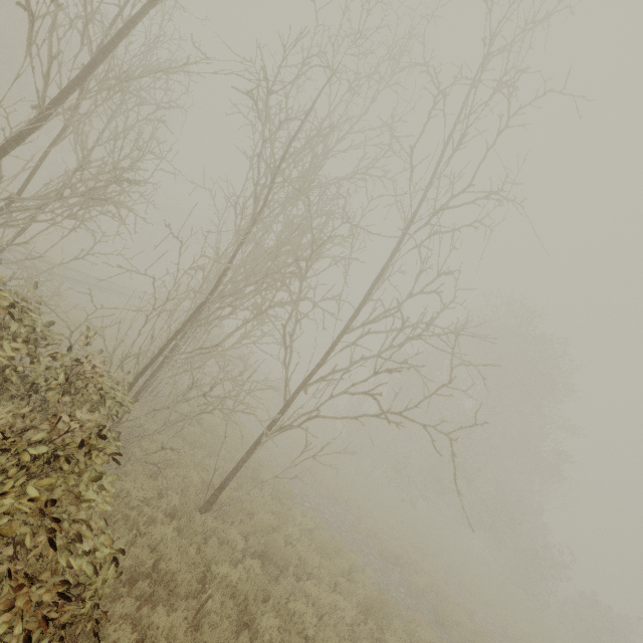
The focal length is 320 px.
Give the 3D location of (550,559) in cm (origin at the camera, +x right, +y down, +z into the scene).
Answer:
(1554, 1616, 2186)

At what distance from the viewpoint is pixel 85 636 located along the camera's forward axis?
13.9 feet

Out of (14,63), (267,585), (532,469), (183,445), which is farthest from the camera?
(532,469)

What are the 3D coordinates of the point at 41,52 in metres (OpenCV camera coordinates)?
(-16.29, -15.65, 18.72)

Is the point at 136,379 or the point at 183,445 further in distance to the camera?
the point at 183,445

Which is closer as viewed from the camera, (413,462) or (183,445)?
(183,445)

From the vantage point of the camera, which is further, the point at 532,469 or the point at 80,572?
the point at 532,469

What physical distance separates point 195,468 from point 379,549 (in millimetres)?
10007

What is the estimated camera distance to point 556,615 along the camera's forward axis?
2461cm

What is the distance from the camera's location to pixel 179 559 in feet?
19.3

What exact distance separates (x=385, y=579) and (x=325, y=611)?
6.20 m

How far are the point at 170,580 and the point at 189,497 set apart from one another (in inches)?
79.0

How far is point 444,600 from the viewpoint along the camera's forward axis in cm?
1404

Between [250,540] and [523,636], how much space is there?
16760 millimetres

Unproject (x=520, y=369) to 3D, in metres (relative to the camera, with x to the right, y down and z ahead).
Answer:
(13.65, 3.27, 22.00)

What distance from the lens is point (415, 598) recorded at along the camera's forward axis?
40.9ft

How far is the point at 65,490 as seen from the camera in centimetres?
346

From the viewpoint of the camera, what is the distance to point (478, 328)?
90.4 ft

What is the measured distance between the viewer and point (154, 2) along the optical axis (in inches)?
223

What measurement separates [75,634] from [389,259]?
805 cm

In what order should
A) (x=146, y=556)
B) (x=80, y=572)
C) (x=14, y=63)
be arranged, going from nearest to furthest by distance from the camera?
1. (x=80, y=572)
2. (x=146, y=556)
3. (x=14, y=63)

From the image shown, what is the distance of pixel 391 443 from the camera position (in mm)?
22859

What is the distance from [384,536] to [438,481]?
8.67 meters
